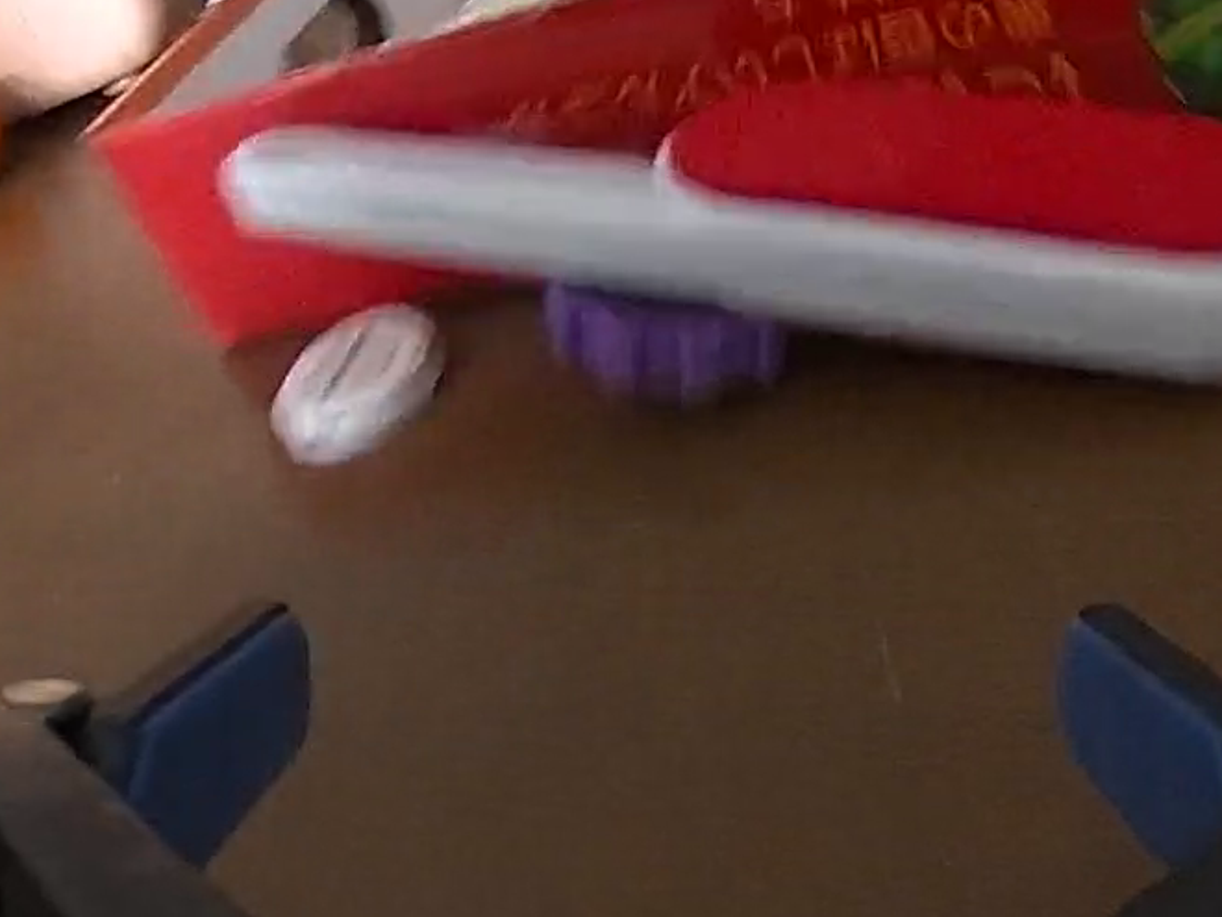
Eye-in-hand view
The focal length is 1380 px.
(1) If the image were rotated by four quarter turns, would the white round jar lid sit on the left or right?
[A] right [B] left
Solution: B
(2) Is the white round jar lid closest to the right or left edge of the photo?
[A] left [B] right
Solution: A
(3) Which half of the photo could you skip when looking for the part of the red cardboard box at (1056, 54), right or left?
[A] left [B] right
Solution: A
